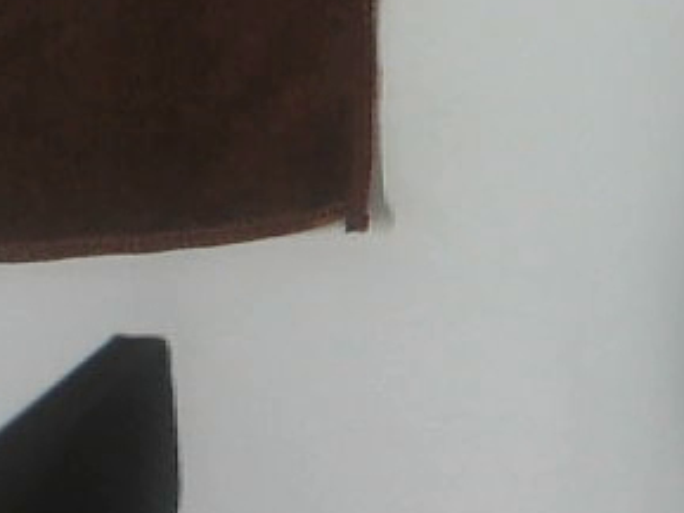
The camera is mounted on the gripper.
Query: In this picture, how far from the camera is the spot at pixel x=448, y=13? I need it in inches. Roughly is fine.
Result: 11 inches
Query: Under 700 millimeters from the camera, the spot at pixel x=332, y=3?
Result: Yes
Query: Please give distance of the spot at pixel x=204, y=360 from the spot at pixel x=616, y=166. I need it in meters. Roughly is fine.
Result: 0.11 meters
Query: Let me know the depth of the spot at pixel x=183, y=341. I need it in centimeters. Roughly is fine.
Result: 30 centimeters
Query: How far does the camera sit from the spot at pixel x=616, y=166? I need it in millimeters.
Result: 271 millimeters
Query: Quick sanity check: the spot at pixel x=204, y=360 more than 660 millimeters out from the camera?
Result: No
